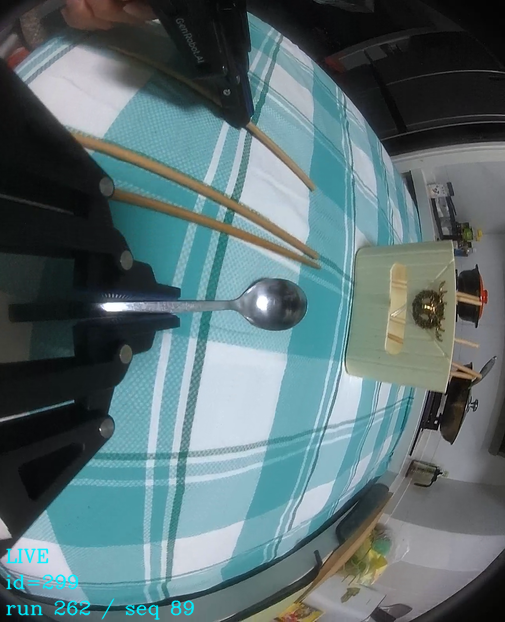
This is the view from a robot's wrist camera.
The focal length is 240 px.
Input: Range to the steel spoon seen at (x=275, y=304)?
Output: ~0.154 m
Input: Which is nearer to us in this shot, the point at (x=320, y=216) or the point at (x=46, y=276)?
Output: The point at (x=46, y=276)
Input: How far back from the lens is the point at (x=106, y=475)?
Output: ~0.100 m
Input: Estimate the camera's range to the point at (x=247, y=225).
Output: ~0.158 m
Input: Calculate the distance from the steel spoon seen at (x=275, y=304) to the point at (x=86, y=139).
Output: ~0.156 m
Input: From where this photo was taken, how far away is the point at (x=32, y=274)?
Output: ~0.081 m
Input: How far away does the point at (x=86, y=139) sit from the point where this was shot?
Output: ~0.088 m
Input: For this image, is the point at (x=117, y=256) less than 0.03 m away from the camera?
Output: Nope
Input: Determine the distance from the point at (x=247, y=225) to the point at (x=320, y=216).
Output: ~0.096 m
